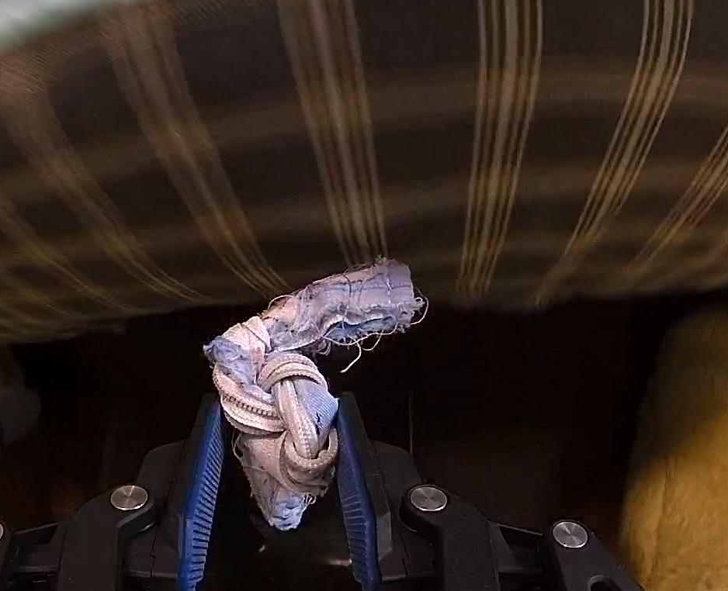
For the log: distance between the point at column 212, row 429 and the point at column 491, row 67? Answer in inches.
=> That's roughly 3.8 inches.
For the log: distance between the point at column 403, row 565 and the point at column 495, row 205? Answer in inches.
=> That's roughly 3.4 inches.
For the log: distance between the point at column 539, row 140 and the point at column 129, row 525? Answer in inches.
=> That's roughly 4.4 inches.
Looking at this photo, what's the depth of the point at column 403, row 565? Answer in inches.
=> I'd estimate 2.6 inches.
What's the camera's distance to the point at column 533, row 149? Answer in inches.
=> I'd estimate 4.0 inches.
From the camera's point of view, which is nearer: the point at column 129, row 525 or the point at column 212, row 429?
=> The point at column 129, row 525 is in front.
